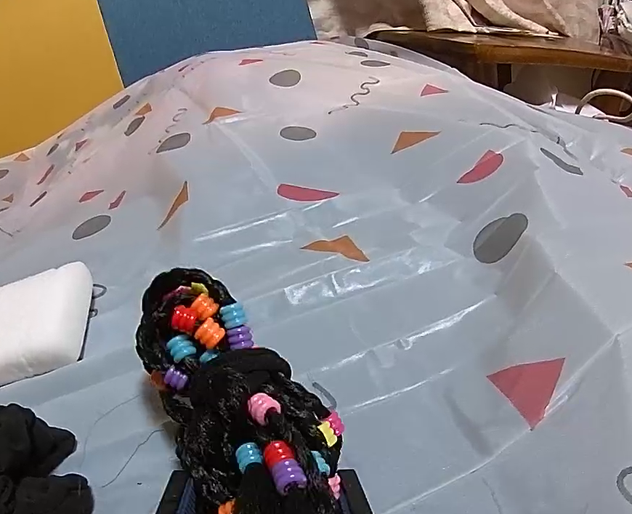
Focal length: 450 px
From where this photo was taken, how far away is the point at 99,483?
12.2 centimeters.
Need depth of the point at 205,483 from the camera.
10.2 centimeters.
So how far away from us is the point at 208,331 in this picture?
12.0 centimeters.
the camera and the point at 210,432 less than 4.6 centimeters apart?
No.
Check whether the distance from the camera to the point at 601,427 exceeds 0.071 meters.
Yes.
